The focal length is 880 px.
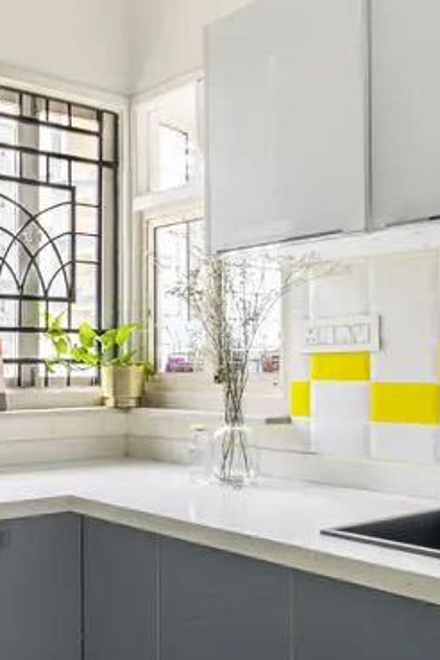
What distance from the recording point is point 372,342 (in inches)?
92.7

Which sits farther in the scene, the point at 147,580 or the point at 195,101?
the point at 195,101

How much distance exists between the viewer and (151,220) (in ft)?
10.5

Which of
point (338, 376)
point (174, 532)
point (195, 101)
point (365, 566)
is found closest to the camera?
point (365, 566)

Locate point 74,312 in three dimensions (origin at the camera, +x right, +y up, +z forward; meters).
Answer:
(-0.53, 0.07, 3.13)

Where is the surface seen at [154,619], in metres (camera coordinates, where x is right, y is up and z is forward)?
(-0.15, -0.66, 2.03)

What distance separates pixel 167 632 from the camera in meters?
1.99

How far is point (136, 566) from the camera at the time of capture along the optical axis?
2.08m

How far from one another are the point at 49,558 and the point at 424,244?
1206 mm

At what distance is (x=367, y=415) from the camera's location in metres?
2.39

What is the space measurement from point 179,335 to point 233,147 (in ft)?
3.42

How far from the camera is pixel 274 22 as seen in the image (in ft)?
6.97

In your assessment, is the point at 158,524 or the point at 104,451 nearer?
the point at 158,524

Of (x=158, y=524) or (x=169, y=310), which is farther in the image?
(x=169, y=310)

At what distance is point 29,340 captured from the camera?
119 inches

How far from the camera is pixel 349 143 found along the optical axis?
6.39 ft

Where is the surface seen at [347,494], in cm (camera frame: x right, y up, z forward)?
(32, -42, 231)

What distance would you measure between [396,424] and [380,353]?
0.19 meters

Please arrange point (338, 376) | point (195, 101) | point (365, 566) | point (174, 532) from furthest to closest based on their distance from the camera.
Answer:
point (195, 101)
point (338, 376)
point (174, 532)
point (365, 566)

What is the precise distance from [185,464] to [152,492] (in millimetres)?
619

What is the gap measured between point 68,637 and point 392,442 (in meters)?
0.96

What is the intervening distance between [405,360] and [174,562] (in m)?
0.79

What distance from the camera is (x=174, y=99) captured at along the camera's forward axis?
10.3 ft
